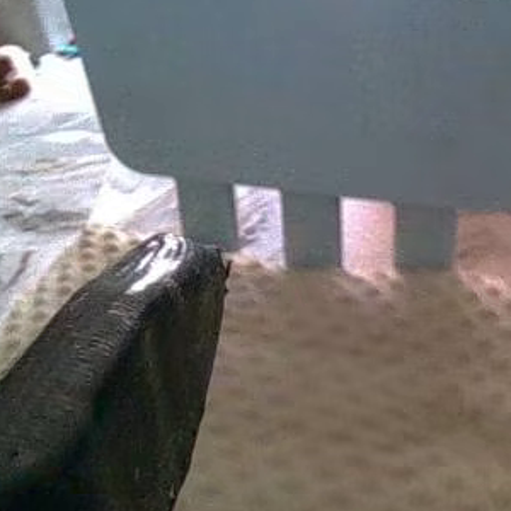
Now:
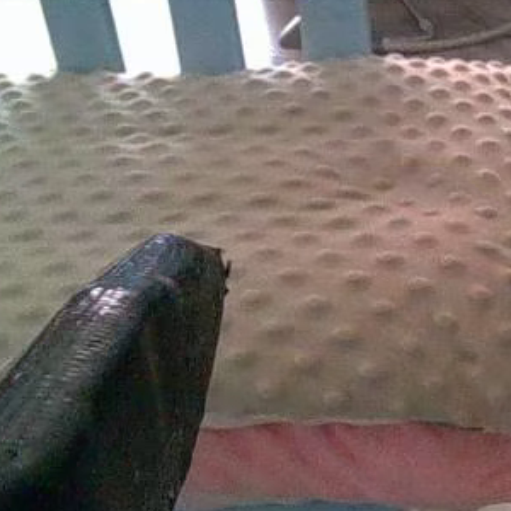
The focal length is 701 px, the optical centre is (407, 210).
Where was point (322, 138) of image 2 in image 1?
[397, 371]
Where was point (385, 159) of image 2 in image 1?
[449, 406]
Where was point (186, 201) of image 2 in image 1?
[275, 424]
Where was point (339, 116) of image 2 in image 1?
[415, 348]
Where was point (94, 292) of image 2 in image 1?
on the gripper
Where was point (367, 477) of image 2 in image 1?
out of view
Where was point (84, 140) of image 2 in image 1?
hidden
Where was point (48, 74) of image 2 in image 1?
hidden
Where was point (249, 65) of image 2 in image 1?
[344, 261]
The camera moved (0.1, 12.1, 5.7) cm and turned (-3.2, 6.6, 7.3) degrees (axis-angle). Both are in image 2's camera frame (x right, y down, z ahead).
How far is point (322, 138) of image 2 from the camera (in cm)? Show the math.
Same point in image 1: (397, 371)
Lens distortion: small
Corrected for the turn = (397, 371) rotated by (3.2, -6.6, -7.3) degrees = (335, 336)
Shift in y = 336 − 138 = 198 px
Pixels from centre = 336 − 210 = 126 px
Depth = (focal length × move down − pixels from centre × move ahead) ÷ shift = (701 × 12.1 − 126 × 5.7) ÷ 198 = (8482.1 − 718.2) ÷ 198 = 7763.9 ÷ 198 = 39.2 cm
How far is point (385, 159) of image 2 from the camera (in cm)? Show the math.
Same point in image 1: (449, 406)
Lens distortion: small
Corrected for the turn = (449, 406) rotated by (3.2, -6.6, -7.3) degrees = (390, 362)
Shift in y = 362 − 159 = 203 px
Pixels from centre = 362 − 210 = 152 px
Depth = (focal length × move down − pixels from centre × move ahead) ÷ shift = (701 × 12.1 − 152 × 5.7) ÷ 203 = (8482.1 − 866.4) ÷ 203 = 7615.7 ÷ 203 = 37.5 cm
